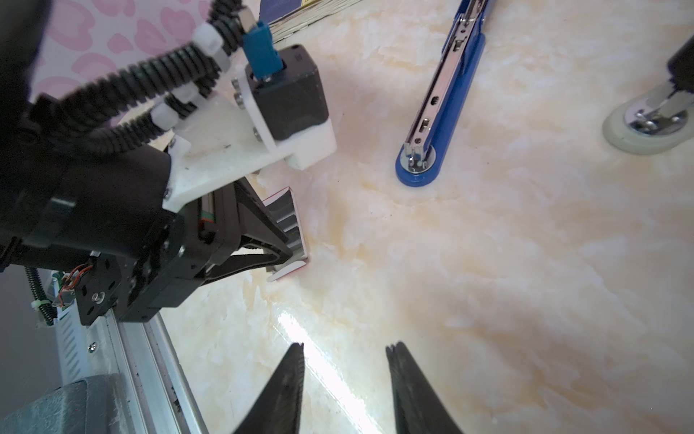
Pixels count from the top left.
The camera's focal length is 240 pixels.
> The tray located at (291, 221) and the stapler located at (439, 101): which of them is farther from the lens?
the tray
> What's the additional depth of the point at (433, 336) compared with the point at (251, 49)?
67 millimeters
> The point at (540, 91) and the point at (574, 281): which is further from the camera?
the point at (540, 91)
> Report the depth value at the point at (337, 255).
210 millimeters
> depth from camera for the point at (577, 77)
189 millimeters
